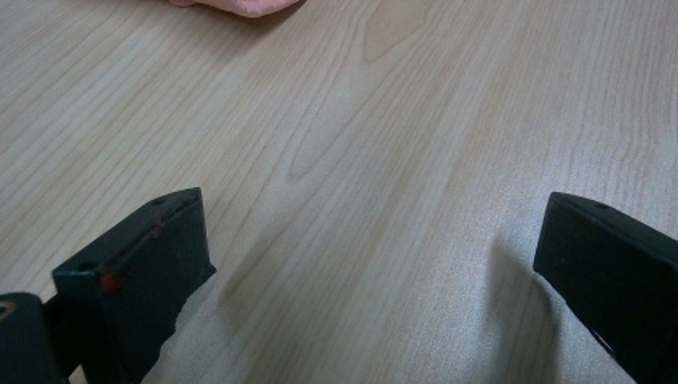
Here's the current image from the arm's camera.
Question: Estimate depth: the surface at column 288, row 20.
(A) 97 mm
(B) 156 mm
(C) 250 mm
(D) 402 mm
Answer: B

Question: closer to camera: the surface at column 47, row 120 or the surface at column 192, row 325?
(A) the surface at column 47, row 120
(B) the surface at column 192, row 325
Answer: B

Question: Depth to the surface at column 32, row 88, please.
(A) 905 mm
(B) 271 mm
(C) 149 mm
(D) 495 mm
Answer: C

